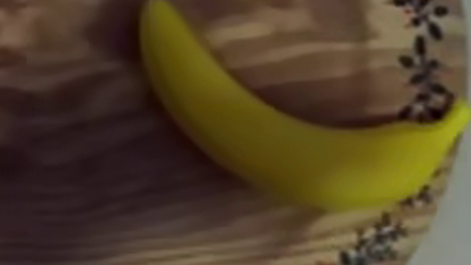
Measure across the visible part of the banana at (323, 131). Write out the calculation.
True size ≈ 12.5 cm
Endpoints: (146, 76), (438, 168)
Size in pixels = √((438 - 146)² + (168 - 76)²) = 306 px
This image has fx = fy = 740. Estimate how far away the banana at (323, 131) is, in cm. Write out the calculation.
Distance = focal length × true size / size in pixels = 740 × 12.5 / 306 = 30.2 cm
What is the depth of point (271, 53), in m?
0.307
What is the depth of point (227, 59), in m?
0.302
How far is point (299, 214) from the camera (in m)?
0.321
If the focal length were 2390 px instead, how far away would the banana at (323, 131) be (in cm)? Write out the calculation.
Distance = focal length × true size / size in pixels = 2390 × 12.5 / 306 = 97.6 cm
